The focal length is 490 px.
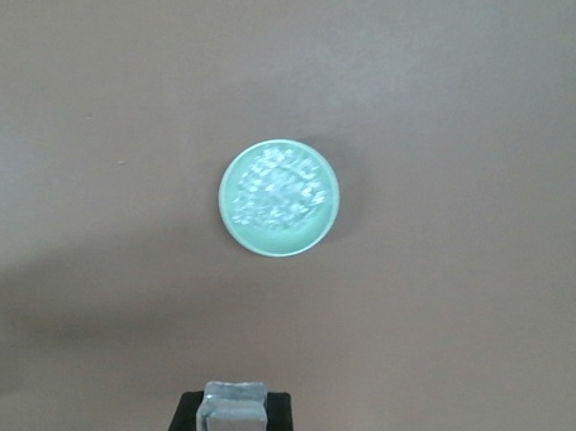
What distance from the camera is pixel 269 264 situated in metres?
0.626

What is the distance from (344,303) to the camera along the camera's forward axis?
63.3 centimetres

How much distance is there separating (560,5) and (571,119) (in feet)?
0.419

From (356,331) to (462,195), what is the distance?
0.715ft

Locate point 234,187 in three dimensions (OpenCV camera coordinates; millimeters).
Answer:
(-63, -32, 577)

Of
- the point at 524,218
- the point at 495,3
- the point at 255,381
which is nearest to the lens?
the point at 495,3

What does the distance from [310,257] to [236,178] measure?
0.140 metres

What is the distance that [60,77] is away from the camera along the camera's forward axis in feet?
1.936

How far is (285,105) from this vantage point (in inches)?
23.35

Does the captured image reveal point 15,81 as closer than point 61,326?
Yes

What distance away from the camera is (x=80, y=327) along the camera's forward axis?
64.3cm

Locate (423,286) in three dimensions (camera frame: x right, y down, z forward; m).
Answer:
(0.172, 0.091, 0.628)

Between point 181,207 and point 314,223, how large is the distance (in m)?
0.169

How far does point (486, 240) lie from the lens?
61.7 cm

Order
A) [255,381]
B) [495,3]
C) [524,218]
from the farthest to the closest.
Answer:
[255,381]
[524,218]
[495,3]

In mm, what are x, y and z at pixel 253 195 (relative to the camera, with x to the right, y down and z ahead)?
(-41, -24, 582)

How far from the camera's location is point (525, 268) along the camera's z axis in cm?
62.3

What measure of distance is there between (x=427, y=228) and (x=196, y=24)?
370 millimetres

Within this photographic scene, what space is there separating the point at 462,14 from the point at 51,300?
622 mm

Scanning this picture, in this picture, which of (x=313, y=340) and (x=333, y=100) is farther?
(x=313, y=340)

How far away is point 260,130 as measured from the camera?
598 millimetres

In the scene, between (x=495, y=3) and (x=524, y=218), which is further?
(x=524, y=218)

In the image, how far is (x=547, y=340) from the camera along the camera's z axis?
0.638m
